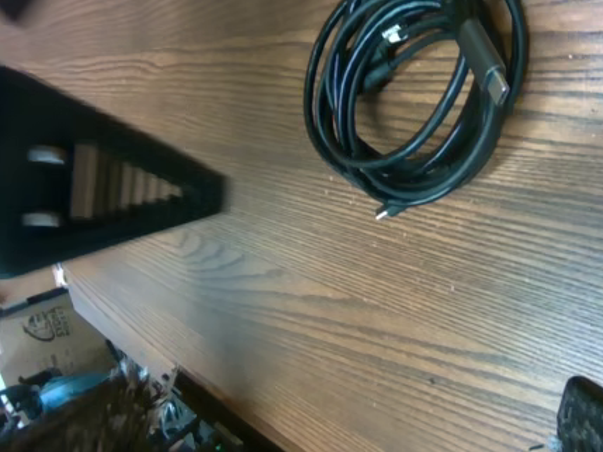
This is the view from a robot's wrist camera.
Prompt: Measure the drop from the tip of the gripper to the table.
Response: The tips are 5 inches up.

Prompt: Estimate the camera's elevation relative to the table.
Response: The camera is at 8 inches.

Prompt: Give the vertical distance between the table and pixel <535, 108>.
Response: It's 0 inches up.

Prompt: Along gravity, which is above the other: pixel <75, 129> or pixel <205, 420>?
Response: It's pixel <75, 129>.

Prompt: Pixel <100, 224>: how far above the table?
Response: Its height is 6 inches.

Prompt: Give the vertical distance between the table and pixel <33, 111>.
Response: Its height is 6 inches.

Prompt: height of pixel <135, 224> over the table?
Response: It's 5 inches up.

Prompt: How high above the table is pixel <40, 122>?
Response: It's 6 inches up.

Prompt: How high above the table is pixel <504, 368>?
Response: It's 0 inches up.

